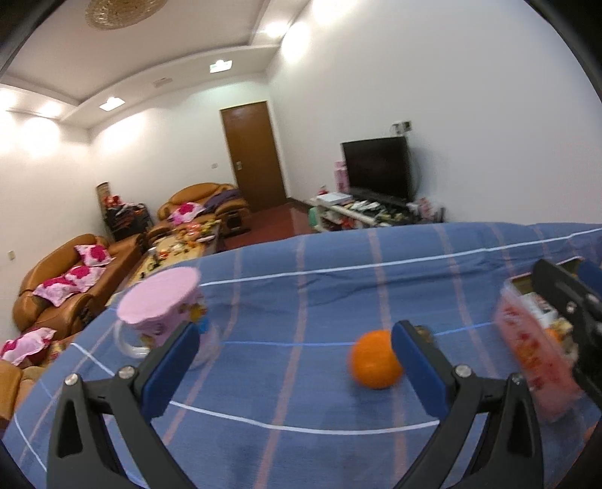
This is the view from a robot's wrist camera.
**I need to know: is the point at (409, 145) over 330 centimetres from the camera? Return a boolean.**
false

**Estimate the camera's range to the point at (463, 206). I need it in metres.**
1.089 metres

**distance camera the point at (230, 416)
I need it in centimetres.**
15.0 centimetres

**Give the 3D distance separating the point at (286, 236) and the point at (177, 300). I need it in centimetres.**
268.2 centimetres

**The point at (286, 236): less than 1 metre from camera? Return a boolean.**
false

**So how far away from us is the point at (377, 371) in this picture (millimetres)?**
143 millimetres

